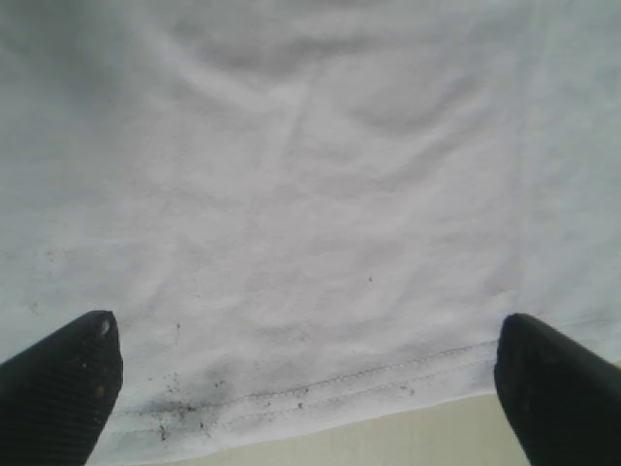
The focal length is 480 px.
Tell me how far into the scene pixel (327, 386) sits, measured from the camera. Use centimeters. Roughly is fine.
19 centimeters
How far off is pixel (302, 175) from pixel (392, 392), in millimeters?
99 millimeters
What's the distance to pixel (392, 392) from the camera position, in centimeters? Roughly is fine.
20 centimeters
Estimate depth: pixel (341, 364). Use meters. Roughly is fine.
0.19 meters
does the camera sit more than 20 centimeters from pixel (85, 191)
no
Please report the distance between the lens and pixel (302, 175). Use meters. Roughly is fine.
0.17 meters
